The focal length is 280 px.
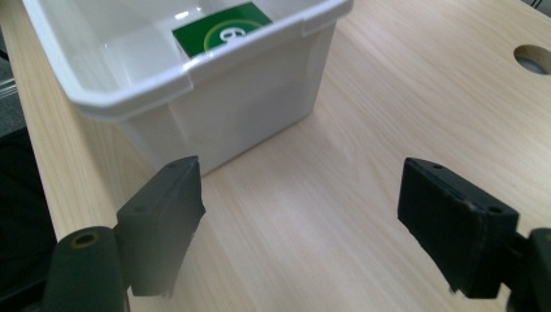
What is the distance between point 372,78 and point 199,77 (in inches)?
8.90

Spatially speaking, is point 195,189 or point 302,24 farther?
point 302,24

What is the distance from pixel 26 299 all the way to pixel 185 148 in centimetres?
22.7

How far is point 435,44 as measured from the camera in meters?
0.342

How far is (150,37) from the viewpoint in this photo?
330 mm

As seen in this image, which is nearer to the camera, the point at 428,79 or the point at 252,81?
the point at 252,81

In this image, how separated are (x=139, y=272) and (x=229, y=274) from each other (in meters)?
0.166

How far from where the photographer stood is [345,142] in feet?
0.912

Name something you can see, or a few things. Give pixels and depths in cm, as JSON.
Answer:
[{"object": "green box", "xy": [221, 30], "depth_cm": 22.3}, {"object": "bin", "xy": [215, 98], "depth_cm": 17.8}]

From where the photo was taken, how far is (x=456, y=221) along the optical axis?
74 millimetres

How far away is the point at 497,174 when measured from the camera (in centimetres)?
26.2

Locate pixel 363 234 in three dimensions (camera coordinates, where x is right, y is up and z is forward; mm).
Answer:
(74, -66, 237)

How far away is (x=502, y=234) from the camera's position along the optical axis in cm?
6.6

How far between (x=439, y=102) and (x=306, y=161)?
0.164m

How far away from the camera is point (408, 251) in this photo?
23.1 cm

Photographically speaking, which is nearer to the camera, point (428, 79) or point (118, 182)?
point (118, 182)

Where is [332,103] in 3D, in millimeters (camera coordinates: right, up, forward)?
(61, 56, 300)

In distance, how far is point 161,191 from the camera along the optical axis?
75 mm
